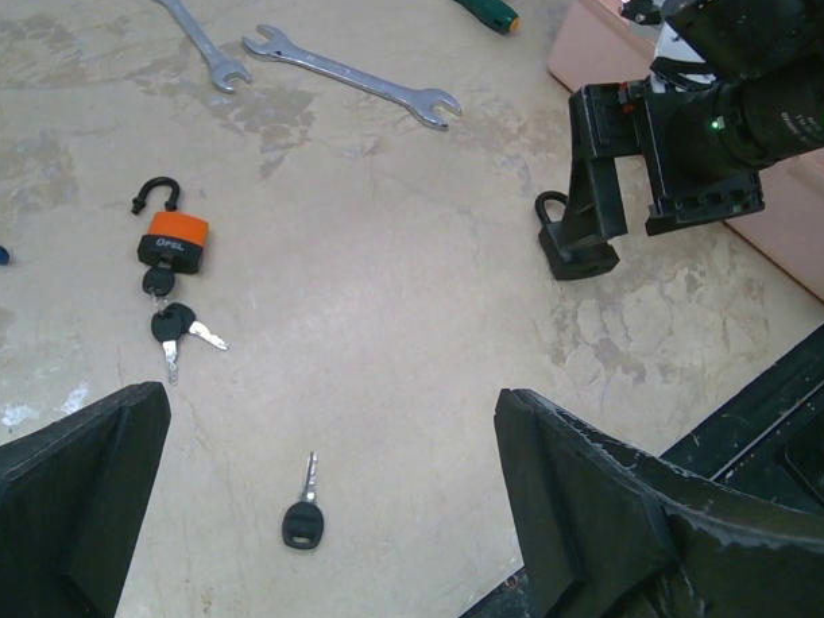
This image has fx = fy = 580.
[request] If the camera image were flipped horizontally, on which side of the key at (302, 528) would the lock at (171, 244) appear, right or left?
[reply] Right.
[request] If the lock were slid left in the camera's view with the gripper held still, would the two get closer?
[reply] No.
